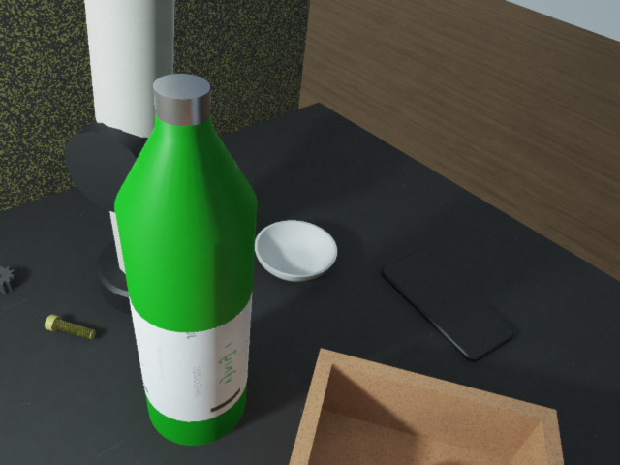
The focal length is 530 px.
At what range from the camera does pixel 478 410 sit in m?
0.436

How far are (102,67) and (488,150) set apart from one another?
2.411m

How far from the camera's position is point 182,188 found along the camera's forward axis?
0.293 metres

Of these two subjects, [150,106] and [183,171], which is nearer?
[183,171]

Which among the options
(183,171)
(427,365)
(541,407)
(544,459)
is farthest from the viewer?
(427,365)

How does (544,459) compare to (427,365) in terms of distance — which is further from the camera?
(427,365)

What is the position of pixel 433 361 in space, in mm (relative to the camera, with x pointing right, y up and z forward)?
(129, -135, 548)

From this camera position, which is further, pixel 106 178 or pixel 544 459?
pixel 106 178

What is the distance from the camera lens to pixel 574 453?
487 millimetres

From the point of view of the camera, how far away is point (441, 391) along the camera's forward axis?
17.05 inches

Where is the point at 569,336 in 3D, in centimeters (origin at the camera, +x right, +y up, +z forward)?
(29.4, -11.8, 59.5)

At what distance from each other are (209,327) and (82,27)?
1.603 ft

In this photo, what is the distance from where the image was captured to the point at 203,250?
306mm

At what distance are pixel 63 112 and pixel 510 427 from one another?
2.114ft

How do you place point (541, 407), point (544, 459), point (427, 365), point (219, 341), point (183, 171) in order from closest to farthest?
point (183, 171), point (219, 341), point (544, 459), point (541, 407), point (427, 365)

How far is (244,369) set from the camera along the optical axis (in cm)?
43.2

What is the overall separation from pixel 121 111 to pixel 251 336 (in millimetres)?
258

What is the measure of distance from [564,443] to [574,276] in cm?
25.0

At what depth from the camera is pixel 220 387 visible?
0.408m

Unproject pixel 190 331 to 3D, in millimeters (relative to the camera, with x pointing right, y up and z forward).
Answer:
(-80, -66, 351)

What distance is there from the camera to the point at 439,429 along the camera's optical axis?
1.528 feet

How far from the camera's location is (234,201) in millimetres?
313

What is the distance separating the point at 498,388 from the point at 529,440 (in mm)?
94
